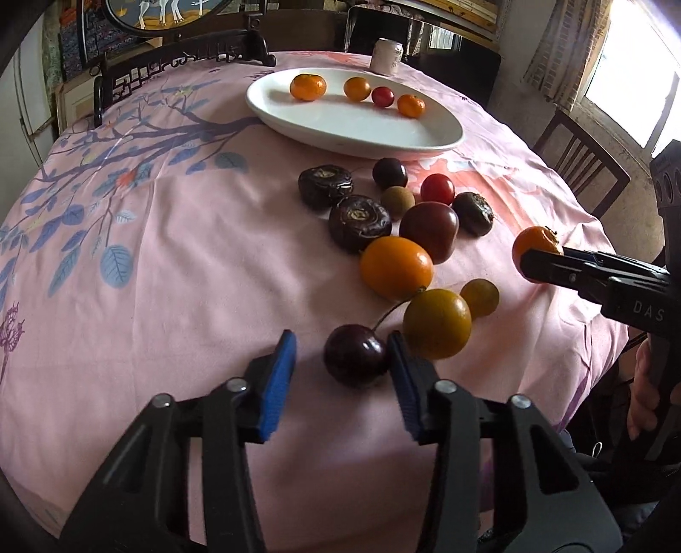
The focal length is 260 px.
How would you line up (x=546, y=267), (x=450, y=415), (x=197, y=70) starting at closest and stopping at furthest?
(x=450, y=415) < (x=546, y=267) < (x=197, y=70)

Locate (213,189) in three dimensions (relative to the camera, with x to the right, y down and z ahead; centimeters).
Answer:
(-9.7, -6.2, 17.6)

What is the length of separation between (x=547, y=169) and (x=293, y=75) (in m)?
0.43

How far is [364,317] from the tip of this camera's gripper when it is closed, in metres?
0.02

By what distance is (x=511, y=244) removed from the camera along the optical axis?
7.86 inches

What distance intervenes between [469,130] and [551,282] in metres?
0.32

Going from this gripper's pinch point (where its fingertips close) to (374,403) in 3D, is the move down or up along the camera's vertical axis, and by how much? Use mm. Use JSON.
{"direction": "down", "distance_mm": 28}

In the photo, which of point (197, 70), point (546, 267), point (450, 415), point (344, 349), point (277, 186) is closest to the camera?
point (450, 415)

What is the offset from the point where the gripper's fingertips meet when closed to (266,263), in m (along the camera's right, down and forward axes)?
(-0.043, -0.039, 0.019)

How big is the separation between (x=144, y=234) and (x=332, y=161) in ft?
0.54

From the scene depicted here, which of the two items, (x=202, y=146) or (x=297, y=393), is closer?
(x=297, y=393)

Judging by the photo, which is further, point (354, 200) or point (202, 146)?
point (202, 146)

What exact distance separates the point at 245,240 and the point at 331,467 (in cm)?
13.5

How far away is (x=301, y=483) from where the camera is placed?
83 mm

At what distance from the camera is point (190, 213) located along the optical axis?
0.16 metres

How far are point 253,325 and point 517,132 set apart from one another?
1.79 m

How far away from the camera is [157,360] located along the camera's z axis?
104 mm

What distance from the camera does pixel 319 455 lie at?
0.305ft

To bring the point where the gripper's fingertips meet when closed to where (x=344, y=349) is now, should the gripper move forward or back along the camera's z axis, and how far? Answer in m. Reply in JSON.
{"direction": "back", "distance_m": 0.028}

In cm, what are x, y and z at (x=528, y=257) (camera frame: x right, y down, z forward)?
(11.8, -0.8, 13.4)

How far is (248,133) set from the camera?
0.23m

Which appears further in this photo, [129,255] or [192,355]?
[129,255]

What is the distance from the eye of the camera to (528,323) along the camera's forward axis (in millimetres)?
144

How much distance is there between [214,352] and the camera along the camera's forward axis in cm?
11.5

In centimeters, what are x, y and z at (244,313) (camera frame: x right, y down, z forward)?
(-5.0, 2.3, 13.0)

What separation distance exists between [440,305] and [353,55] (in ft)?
2.55

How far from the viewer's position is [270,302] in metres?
0.14
